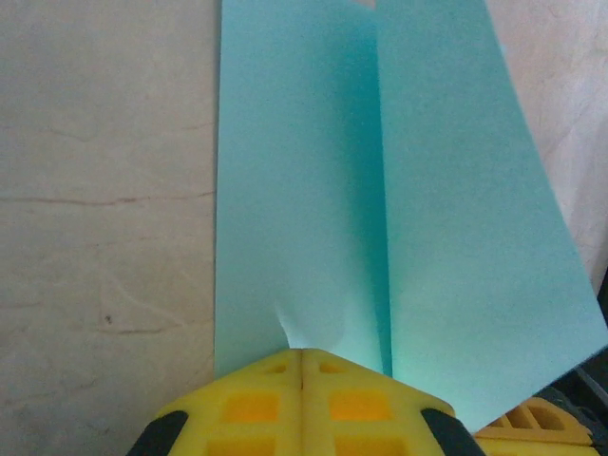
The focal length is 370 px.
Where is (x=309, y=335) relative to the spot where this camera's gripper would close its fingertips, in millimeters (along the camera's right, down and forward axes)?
(2, -9, 1)

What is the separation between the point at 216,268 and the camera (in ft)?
0.236

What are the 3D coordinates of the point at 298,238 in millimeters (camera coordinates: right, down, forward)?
(0, 2, 83)

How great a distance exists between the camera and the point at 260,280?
3.12 inches

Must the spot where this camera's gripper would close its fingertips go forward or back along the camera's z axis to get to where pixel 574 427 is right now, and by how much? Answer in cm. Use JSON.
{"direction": "forward", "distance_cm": 4.4}

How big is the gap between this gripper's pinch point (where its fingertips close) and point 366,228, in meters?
0.039

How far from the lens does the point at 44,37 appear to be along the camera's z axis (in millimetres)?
47

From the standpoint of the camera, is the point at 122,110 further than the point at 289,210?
No

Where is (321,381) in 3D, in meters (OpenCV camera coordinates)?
(0.005, 0.030, 0.073)

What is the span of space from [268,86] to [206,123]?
0.047 feet

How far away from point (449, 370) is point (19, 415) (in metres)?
0.089

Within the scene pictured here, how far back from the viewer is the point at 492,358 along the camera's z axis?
0.290 feet

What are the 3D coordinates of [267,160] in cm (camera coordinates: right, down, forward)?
(-0.6, -1.4, 7.3)

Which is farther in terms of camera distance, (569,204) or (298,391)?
(569,204)

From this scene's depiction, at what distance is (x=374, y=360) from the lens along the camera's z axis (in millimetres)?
114

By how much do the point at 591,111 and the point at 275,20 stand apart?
0.222 metres

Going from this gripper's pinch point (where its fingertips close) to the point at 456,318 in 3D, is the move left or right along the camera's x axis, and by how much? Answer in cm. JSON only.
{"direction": "right", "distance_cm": 3.6}

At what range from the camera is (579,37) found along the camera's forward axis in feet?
0.551

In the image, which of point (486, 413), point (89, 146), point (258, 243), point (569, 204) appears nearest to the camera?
point (89, 146)

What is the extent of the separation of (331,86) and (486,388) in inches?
3.26

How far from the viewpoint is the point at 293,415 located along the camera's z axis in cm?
6.2

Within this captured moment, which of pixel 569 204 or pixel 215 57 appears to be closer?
pixel 215 57

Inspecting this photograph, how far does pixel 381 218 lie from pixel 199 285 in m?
0.053

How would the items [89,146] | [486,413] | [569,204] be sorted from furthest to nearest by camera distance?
[569,204] > [486,413] > [89,146]

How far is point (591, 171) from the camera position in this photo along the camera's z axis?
241 millimetres

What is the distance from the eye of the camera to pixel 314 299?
9.1 centimetres

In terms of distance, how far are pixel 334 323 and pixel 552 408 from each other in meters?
0.111
